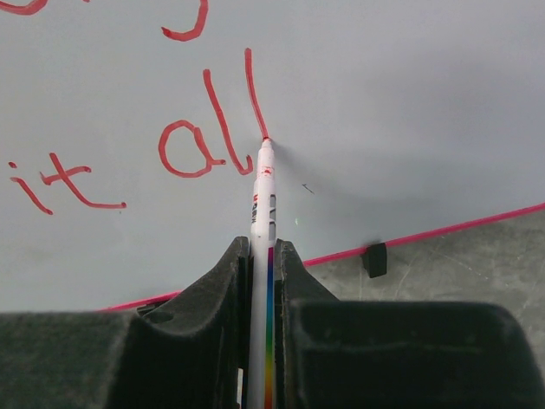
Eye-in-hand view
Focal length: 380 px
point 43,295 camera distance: 241 millimeters
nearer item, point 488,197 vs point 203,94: point 203,94
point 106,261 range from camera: 229 millimeters
